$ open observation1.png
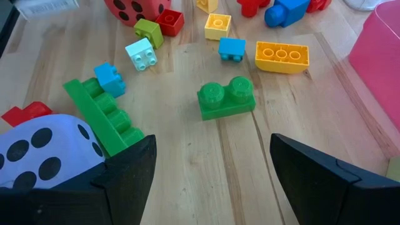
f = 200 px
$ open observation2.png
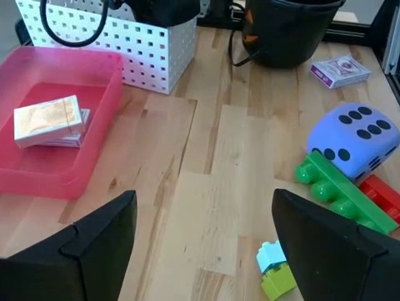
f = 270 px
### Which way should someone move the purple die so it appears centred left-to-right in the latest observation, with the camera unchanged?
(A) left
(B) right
(A)

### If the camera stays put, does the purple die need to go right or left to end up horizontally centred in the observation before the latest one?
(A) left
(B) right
(B)

